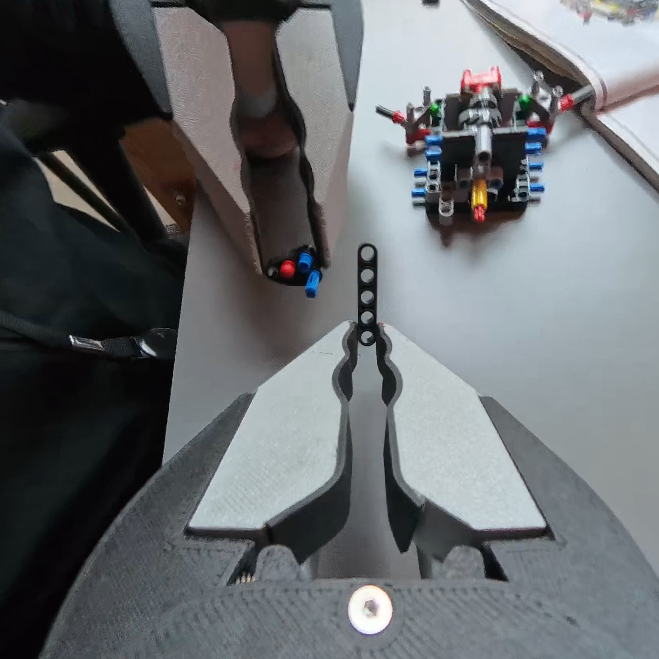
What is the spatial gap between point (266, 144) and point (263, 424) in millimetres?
198

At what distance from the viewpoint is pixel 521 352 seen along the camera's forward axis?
15.9cm

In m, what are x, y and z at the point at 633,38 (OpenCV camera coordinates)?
(0.188, -0.178, 0.220)

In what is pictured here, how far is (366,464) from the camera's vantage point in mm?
153

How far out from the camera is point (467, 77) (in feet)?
0.723

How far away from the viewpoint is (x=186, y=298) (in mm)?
227

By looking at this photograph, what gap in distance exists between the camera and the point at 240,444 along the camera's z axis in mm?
81

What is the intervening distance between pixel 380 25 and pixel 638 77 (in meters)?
0.206

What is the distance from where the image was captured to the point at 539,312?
166 mm

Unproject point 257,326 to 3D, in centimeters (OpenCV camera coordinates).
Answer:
(-3.8, 0.0, 20.5)

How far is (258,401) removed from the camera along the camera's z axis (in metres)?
0.094

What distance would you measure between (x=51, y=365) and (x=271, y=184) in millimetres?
166

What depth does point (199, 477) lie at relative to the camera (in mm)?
74

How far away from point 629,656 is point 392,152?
258mm

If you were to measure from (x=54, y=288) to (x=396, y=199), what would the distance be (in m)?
0.201

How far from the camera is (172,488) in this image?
7.2 centimetres

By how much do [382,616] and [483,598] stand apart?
15 mm

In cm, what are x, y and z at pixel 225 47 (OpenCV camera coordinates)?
(-3.9, -10.8, 15.7)
